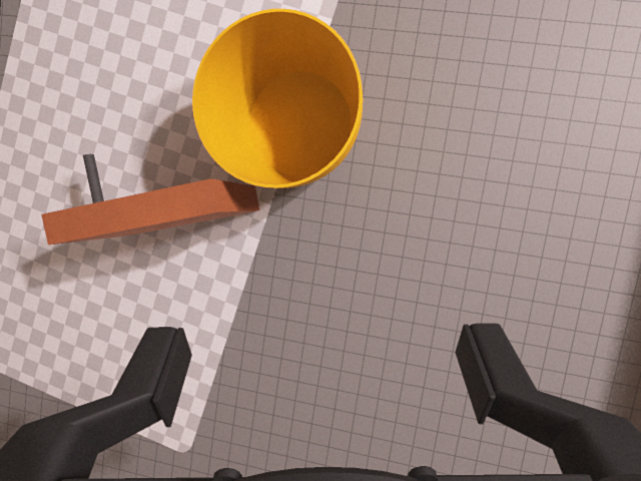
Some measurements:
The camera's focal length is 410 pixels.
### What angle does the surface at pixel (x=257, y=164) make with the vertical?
13°

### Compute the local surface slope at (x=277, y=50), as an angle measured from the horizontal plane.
80°

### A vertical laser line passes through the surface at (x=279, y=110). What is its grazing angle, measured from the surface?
90°

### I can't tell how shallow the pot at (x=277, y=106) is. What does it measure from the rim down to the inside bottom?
99 mm

